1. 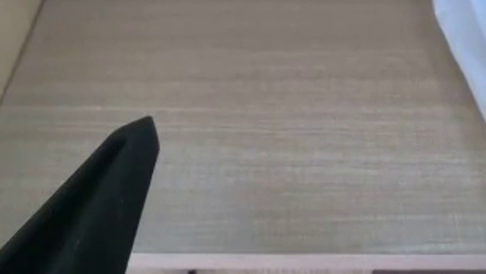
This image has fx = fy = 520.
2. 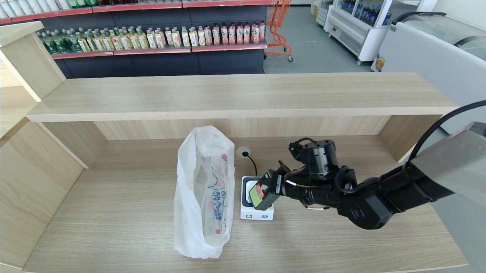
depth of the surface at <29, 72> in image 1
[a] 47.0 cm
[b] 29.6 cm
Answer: a
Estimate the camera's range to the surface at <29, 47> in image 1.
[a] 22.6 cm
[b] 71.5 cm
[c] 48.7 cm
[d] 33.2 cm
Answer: c
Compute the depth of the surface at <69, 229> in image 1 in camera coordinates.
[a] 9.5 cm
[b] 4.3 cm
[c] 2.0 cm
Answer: a
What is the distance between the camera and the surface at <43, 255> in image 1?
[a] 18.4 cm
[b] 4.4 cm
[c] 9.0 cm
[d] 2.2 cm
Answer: c
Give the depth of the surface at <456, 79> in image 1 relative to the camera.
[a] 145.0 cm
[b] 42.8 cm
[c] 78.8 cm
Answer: b
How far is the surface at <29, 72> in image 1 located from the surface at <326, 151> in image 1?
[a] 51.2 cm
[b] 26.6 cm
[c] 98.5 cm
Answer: b
